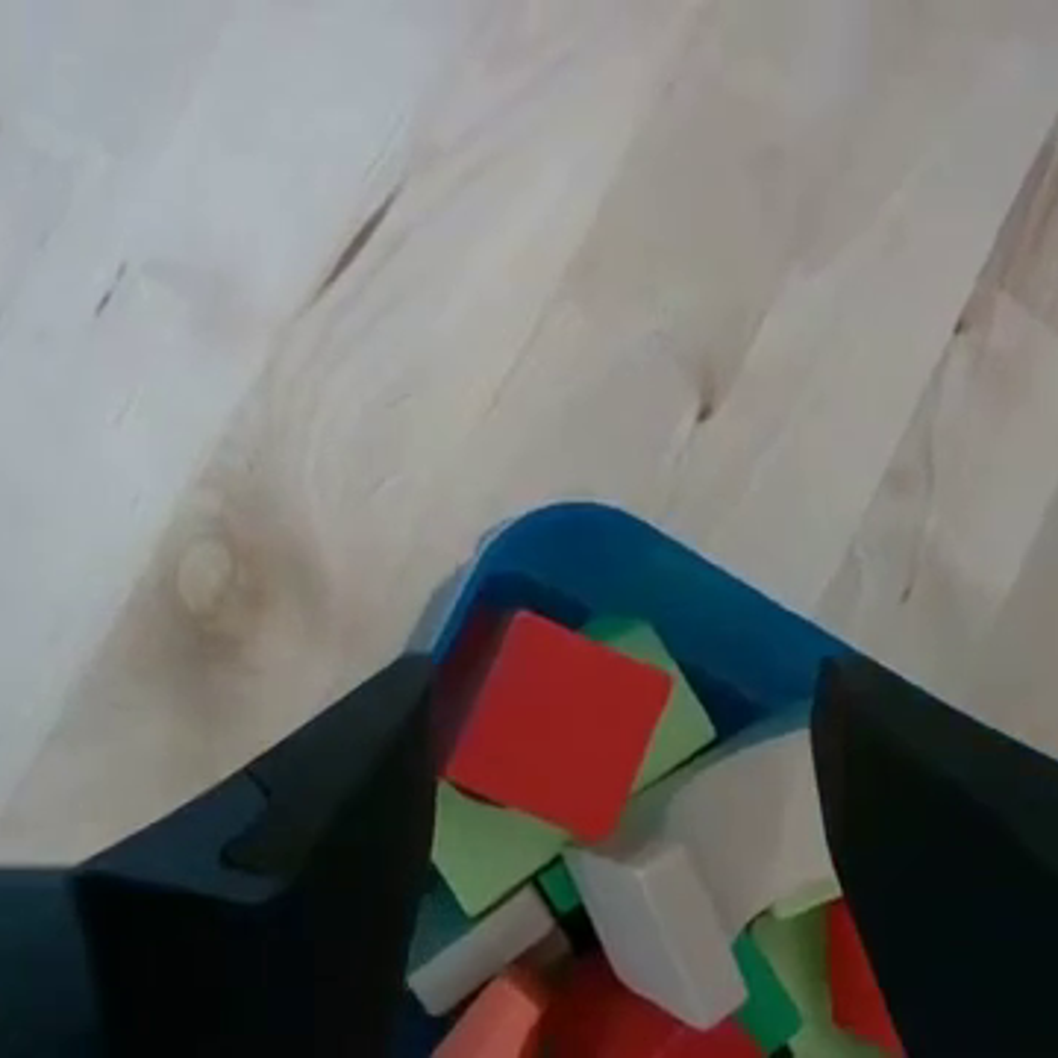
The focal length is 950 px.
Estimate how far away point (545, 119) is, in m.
0.218
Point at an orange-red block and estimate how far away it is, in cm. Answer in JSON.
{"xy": [512, 988], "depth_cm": 18.3}
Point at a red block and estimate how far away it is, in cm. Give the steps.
Location: (565, 703)
Endpoints: (508, 808), (578, 636)
Apparent size = sqrt((578 - 508)^2 + (808 - 636)^2) = 186 px
Real size: about 2.9 cm
Distance from the camera = focal length * real size / apparent size = 950 * 2.9 / 186 = 14.8 cm
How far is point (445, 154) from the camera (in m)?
0.212
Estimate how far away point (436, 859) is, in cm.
17.6
